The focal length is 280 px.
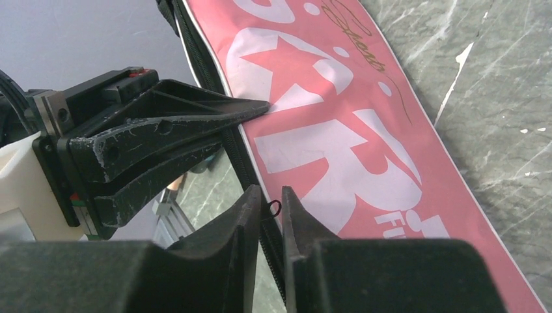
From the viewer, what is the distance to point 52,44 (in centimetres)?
50.3

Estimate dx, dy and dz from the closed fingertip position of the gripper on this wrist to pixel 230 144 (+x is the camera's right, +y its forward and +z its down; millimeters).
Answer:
(-27, 30, -25)

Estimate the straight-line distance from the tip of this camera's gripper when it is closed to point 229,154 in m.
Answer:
0.043

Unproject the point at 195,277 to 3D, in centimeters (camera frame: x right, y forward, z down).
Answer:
(-1.4, 4.7, 2.0)

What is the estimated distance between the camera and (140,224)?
724mm

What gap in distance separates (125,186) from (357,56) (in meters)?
0.219

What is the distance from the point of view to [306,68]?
220 mm

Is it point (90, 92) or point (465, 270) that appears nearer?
point (465, 270)

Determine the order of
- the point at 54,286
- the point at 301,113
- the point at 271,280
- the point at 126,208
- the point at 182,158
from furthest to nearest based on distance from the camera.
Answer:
the point at 271,280, the point at 301,113, the point at 182,158, the point at 126,208, the point at 54,286

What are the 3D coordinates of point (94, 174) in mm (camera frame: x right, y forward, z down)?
(-86, 130, 9)

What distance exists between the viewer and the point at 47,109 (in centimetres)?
12.1

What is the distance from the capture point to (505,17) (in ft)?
0.839

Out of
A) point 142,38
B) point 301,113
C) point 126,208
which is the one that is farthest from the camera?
point 142,38

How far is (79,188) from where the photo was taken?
0.432 ft

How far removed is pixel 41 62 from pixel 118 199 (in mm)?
540

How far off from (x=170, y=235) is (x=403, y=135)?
61.7 cm

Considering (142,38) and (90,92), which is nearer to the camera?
(90,92)

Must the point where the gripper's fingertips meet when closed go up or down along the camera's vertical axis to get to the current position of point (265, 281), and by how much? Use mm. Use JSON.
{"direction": "down", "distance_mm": 171}

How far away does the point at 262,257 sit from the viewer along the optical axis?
17.30 inches

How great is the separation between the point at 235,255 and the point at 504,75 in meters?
0.291

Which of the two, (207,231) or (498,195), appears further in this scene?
(498,195)

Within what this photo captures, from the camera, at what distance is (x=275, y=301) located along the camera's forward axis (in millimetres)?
404

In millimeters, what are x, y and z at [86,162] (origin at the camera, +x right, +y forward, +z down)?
(-88, 126, 3)

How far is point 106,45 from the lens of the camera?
21.66 inches

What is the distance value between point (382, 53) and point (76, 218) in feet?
0.974

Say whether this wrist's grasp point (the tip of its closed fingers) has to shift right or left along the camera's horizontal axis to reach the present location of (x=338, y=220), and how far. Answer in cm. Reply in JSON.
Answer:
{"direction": "right", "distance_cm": 4.0}

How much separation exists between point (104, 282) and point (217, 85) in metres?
0.200
